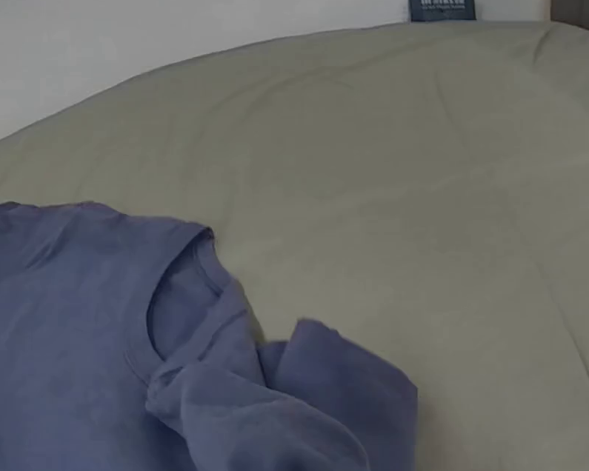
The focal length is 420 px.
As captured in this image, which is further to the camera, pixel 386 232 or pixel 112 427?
pixel 386 232

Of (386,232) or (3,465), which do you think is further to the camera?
(386,232)

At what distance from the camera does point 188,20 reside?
38.73 inches

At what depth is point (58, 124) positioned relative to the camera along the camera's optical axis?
2.673 feet

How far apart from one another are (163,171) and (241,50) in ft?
1.882

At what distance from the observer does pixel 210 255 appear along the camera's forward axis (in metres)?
0.311

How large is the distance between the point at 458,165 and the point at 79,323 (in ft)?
1.093

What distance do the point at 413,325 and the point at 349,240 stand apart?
88 mm

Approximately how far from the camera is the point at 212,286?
11.22 inches

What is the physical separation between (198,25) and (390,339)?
1.019m

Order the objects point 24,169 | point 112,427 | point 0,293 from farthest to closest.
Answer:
1. point 24,169
2. point 0,293
3. point 112,427

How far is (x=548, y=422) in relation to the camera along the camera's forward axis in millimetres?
167

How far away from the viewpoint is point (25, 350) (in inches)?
10.63

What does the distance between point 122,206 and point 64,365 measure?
0.659 feet

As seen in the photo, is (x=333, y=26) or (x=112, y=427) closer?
(x=112, y=427)

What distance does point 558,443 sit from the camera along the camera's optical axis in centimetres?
15.8

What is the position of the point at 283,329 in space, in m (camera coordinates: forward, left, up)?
(0.245, 0.007, -0.056)

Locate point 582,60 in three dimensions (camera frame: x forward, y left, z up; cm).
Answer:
(54.9, -44.4, 31.4)

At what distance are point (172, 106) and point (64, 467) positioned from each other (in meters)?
0.571

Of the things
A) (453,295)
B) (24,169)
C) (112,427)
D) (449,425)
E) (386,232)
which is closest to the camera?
(449,425)

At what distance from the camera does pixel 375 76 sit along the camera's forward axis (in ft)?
1.849

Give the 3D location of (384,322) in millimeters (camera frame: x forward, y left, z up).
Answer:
(236, -52, -49)

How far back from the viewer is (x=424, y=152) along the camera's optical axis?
1.237 ft
